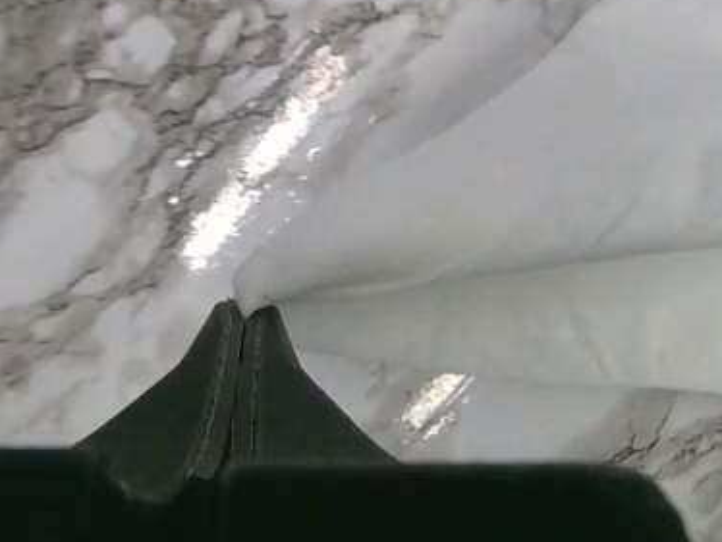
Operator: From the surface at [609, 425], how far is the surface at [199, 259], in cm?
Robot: 18.2 cm
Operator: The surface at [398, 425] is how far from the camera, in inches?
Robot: 12.9 in
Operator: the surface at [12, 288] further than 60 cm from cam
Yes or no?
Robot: no
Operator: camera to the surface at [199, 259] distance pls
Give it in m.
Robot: 0.314 m
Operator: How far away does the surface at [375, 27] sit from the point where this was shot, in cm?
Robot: 29.2 cm
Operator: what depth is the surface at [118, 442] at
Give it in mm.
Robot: 79 mm
